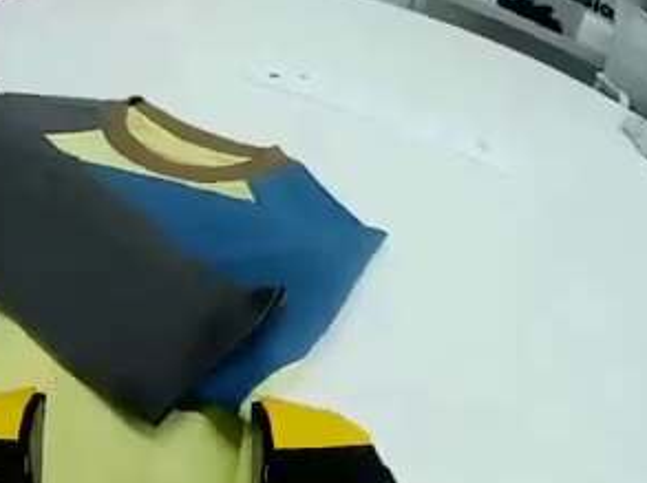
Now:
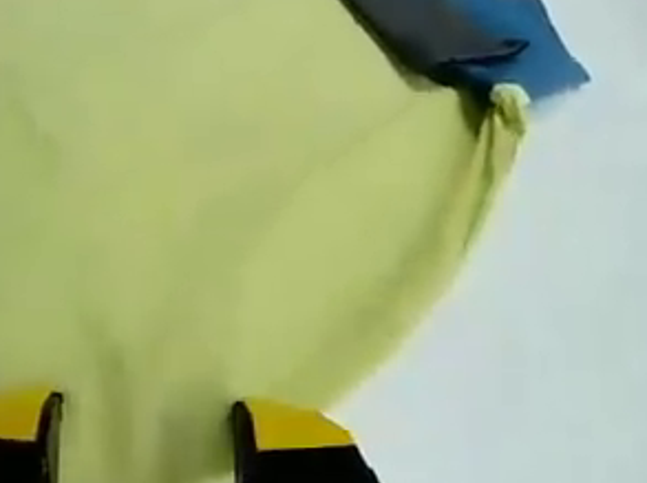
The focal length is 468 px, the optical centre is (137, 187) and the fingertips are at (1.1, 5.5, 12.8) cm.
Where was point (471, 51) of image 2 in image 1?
[211, 354]
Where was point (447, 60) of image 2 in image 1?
[179, 396]
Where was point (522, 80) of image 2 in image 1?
[285, 344]
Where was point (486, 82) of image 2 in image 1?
[233, 400]
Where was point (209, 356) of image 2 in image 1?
out of view
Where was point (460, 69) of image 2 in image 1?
[199, 395]
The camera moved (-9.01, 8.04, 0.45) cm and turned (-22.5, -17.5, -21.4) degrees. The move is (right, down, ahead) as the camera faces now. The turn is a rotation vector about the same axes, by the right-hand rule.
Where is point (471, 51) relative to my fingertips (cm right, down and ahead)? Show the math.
In image 1: (211, 354)
Lens distortion: too large to triangulate
Estimated depth ~ 17.8 cm
Right of the camera ~ 16.2 cm
Down from the camera ~ -6.6 cm
Offset = (right, down, depth) - fingertips = (16.2, -6.6, 17.8) - (1.1, 5.5, 12.8) = (15.1, -12.1, 5.0) cm
Between the fingers? no
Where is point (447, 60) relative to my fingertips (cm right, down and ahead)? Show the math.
In image 1: (179, 396)
Lens distortion: too large to triangulate
Estimated depth ~ 17.4 cm
Right of the camera ~ 14.1 cm
Down from the camera ~ -5.8 cm
Offset = (right, down, depth) - fingertips = (14.1, -5.8, 17.4) - (1.1, 5.5, 12.8) = (13.0, -11.3, 4.6) cm
Between the fingers? no
